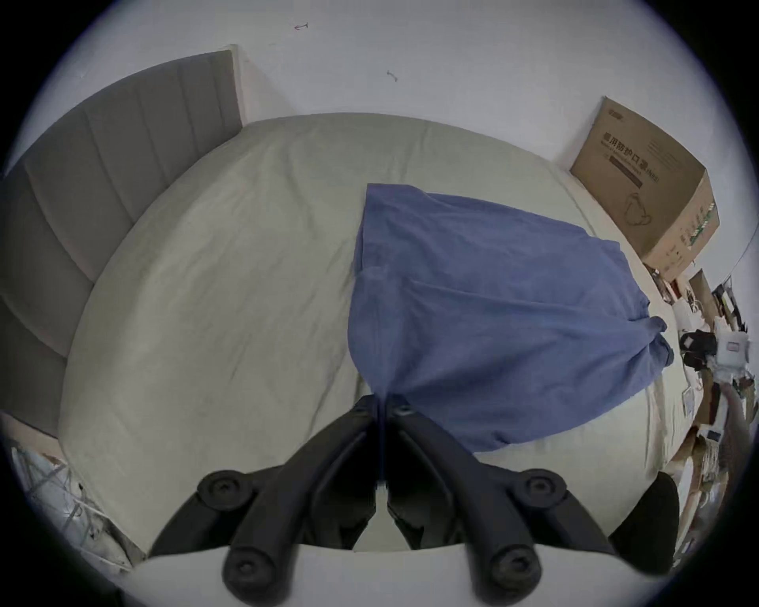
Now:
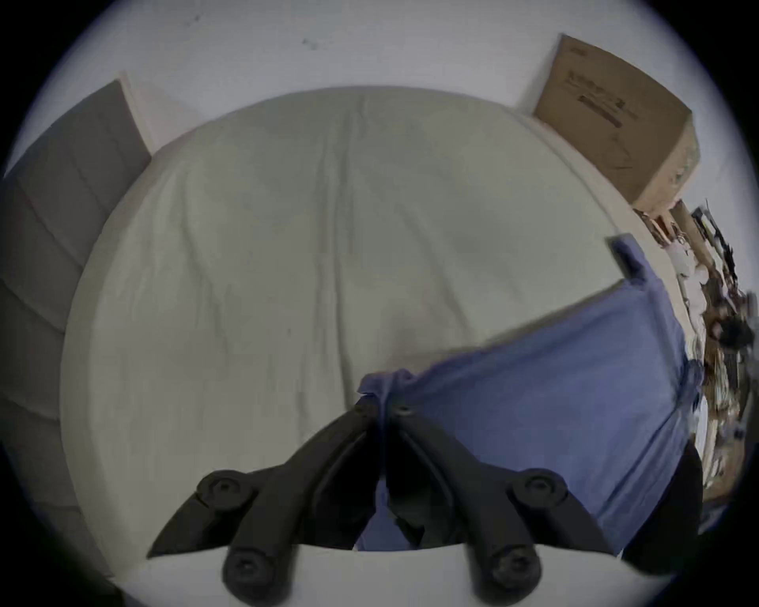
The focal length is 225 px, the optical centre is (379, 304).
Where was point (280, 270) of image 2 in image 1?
[357, 211]
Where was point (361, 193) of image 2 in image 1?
[413, 188]
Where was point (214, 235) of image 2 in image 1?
[313, 185]
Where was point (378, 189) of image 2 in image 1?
[424, 188]
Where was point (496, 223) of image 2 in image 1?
[496, 223]
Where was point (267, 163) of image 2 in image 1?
[353, 157]
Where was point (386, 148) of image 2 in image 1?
[435, 168]
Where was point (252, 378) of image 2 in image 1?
[325, 253]
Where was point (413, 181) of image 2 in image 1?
[447, 190]
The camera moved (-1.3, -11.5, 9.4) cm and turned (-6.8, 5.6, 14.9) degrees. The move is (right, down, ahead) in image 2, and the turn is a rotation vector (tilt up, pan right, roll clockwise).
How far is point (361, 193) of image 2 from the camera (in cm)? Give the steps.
In image 1: (413, 188)
Lens distortion: too large to triangulate
Depth by eye ≈ 21.1 cm
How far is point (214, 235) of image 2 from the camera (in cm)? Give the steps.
In image 1: (313, 185)
Lens distortion: too large to triangulate
Depth by eye ≈ 18.3 cm
